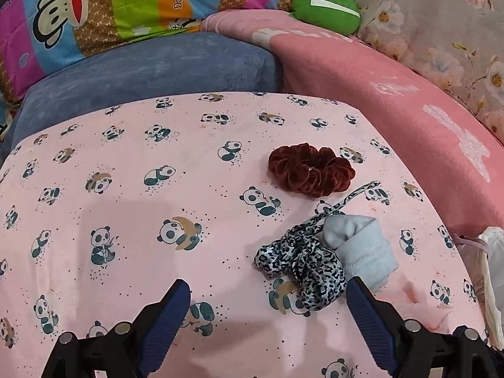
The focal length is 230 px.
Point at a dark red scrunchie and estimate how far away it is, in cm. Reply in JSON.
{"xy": [301, 168], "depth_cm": 19.8}
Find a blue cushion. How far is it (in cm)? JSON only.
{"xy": [186, 63], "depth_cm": 40.5}
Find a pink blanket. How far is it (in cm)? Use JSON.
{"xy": [435, 152], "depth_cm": 32.5}
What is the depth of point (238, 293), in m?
0.156
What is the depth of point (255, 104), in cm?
29.8
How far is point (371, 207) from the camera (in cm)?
22.8
